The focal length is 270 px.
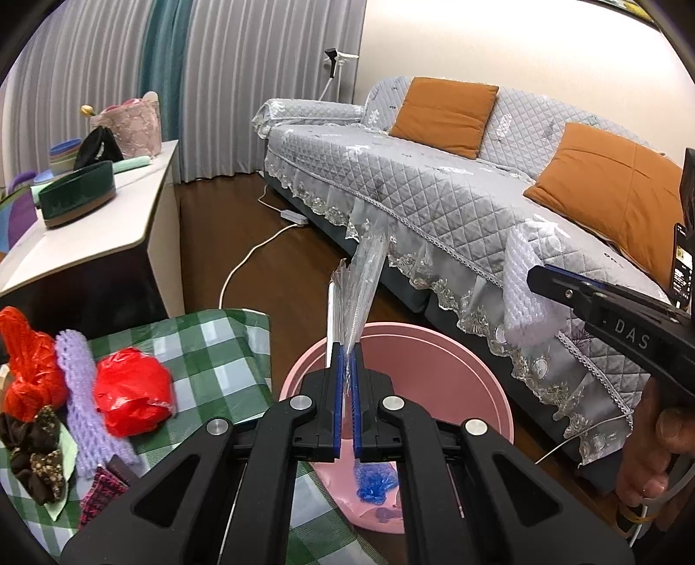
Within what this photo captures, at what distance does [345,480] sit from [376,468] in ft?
0.207

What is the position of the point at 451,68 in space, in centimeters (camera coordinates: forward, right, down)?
(105.4, 58.7, -121.3)

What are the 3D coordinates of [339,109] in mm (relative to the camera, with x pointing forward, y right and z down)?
(1489, -57, -1139)

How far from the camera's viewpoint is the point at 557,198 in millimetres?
451

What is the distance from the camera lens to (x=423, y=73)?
1.232 m

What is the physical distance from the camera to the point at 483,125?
923mm

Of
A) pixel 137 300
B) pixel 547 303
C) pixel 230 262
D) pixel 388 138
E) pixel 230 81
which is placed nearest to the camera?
pixel 547 303

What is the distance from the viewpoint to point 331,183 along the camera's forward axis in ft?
2.841

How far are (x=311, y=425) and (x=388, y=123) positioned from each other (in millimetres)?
1691

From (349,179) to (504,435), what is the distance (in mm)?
760

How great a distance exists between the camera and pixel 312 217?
1.092 metres

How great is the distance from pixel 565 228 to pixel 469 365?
1.110ft

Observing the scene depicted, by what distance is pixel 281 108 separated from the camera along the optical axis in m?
1.287

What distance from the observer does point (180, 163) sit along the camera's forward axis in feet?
5.155

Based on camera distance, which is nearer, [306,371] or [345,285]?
[345,285]

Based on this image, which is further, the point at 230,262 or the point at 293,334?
the point at 230,262

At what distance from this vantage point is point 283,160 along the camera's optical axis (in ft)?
3.961

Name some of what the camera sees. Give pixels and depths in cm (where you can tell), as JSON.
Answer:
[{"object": "pink bin", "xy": [456, 361], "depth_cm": 31.8}, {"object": "grey quilted sofa", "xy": [435, 196], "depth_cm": 53.9}, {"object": "green checked cloth", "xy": [209, 348], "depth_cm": 22.9}, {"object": "clear plastic bag", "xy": [363, 278]}, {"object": "orange-red bag", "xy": [26, 361]}, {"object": "white foam net", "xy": [521, 291]}]
